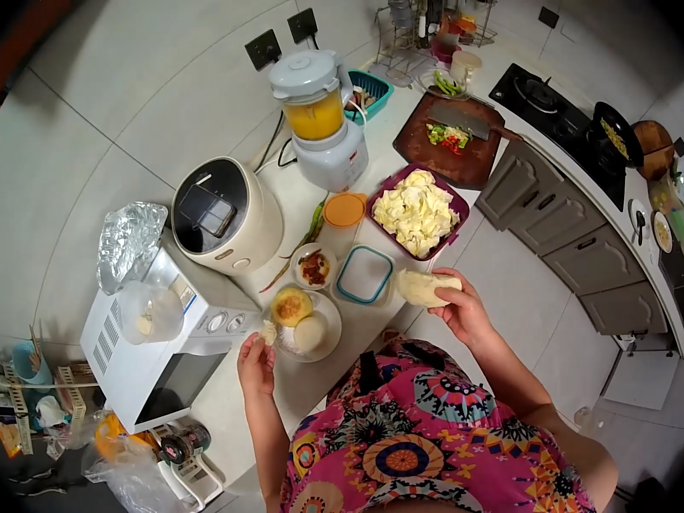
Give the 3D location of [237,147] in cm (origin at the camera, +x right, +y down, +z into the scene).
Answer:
(-28.2, -29.7, 63.1)

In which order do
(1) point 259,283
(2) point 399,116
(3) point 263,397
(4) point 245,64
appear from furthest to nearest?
(2) point 399,116, (1) point 259,283, (4) point 245,64, (3) point 263,397

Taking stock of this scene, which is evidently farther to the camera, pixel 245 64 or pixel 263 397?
pixel 245 64

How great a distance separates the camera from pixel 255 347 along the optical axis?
405 millimetres

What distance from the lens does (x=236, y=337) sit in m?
0.60

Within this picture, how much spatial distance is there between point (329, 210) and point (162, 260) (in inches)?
16.81

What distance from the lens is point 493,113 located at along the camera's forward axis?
73.0 centimetres

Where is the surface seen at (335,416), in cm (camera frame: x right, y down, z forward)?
(-0.8, 20.9, 29.7)

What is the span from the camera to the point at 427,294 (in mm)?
356

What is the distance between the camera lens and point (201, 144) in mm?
510

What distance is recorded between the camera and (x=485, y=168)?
66.6cm

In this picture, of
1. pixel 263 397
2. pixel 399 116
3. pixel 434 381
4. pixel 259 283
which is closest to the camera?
pixel 434 381

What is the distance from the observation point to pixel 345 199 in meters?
0.68

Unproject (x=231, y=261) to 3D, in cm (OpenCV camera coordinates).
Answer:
(-24.2, 1.1, 54.4)

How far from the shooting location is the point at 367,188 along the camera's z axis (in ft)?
2.31

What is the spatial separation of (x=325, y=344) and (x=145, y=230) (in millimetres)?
490

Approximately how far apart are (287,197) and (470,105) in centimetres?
71.1

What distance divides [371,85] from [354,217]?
0.52 meters

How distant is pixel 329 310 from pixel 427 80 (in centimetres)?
85.4

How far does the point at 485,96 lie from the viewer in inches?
29.50

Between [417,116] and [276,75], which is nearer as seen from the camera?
[276,75]

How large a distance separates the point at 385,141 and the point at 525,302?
4.102ft

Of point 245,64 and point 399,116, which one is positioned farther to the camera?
point 399,116
